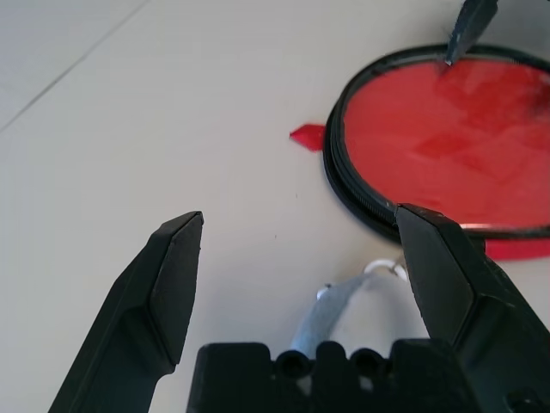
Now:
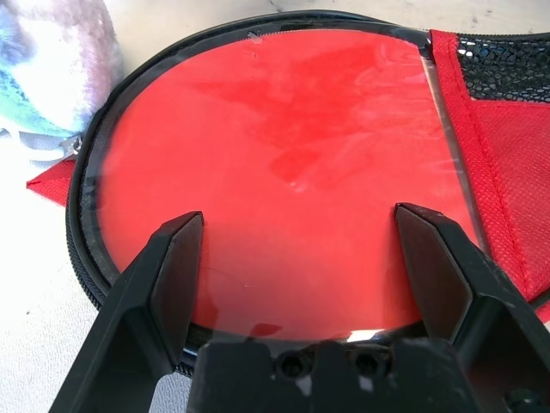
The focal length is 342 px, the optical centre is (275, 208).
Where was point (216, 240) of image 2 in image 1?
[407, 179]
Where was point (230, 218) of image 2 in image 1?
[415, 168]
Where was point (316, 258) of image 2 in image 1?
[468, 196]
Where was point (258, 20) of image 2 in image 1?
[437, 50]
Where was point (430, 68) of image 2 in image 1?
out of view
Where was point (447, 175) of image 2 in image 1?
out of view
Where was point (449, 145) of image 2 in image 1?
out of view
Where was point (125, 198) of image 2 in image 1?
[350, 150]
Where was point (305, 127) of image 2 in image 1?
[465, 123]
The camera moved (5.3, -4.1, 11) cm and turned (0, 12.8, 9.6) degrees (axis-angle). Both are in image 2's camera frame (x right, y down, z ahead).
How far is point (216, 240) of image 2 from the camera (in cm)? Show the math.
Same point in image 1: (407, 179)
Lens distortion: small
With the camera's turn undone = (407, 179) rotated by (0, -12.8, -9.6) degrees = (319, 166)
Parallax in x = 319 - 216 = 103 px
Pixels from centre = 319 - 275 = 44 px
Depth = (focal length × move right - pixels from centre × move ahead) / parallax = (342 × 5.3 - 44 × 11) / 103 = (1812.6 - 484) / 103 = 1328.6 / 103 = 12.9 cm
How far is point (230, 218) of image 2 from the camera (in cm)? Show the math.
Same point in image 1: (415, 168)
Lens distortion: small
With the camera's turn undone = (415, 168) rotated by (0, -12.8, -9.6) degrees = (324, 155)
Parallax in x = 324 - 230 = 94 px
Pixels from centre = 324 - 275 = 49 px
Depth = (focal length × move right - pixels from centre × move ahead) / parallax = (342 × 5.3 - 49 × 11) / 94 = (1812.6 - 539) / 94 = 1273.6 / 94 = 13.5 cm
